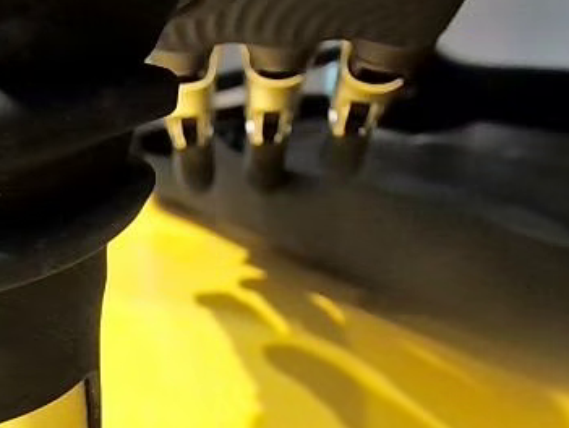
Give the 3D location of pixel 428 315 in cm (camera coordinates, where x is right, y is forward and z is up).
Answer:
(4.6, 16.9, -3.3)

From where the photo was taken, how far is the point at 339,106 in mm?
151

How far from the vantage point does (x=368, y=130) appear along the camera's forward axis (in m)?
0.159

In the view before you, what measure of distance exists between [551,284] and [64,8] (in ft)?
0.489

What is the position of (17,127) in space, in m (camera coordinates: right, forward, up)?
(-0.026, 0.045, 0.009)

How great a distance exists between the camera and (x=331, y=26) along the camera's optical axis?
0.098m

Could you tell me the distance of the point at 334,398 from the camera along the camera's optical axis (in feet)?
0.509

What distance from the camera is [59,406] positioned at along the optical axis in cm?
6.6

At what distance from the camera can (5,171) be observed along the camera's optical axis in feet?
0.157

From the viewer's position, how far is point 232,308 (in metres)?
0.192

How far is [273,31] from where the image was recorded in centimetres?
9.9

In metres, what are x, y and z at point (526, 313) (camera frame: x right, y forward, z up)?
(0.069, 0.155, -0.029)

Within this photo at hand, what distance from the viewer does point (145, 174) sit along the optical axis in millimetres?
69

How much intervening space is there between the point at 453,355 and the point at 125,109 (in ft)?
0.460
